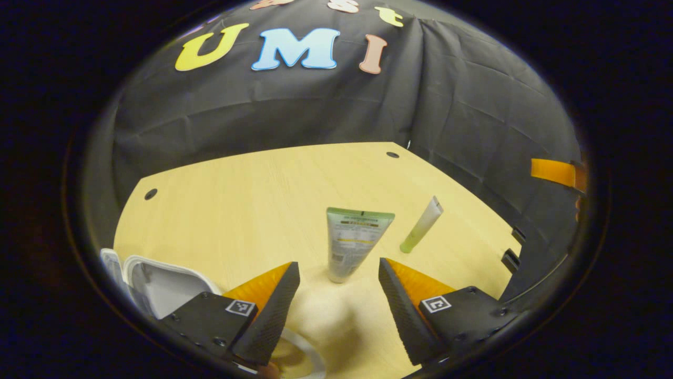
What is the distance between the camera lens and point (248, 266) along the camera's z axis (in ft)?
0.806

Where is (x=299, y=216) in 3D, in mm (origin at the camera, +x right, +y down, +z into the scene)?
(-83, 60, 369)

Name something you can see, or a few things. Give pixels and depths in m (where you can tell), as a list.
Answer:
- slimmer pale green tube (422,225): 0.255 m
- bench (253,200): 0.388 m
- open white suitcase (157,279)
- green-capped skin care tube (350,242)

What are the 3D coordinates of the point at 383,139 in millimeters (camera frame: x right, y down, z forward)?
(315, -407, 1041)

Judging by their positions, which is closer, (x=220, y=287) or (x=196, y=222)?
(x=220, y=287)

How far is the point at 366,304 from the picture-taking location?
0.713 feet

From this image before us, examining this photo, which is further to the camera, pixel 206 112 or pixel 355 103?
pixel 355 103

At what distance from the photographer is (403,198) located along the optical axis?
1.573 ft

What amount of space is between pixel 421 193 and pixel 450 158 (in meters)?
0.557

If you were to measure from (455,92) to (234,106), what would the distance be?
1.216 m

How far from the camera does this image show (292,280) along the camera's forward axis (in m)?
0.117

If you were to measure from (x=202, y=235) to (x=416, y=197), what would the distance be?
23.26 inches

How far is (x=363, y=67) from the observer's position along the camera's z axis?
0.677 m

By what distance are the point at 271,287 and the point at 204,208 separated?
373 millimetres

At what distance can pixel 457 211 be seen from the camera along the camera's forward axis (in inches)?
17.90

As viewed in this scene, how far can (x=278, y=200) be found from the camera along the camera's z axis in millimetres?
402

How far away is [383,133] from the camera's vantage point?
1.011 metres

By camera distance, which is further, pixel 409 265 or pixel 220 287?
pixel 409 265
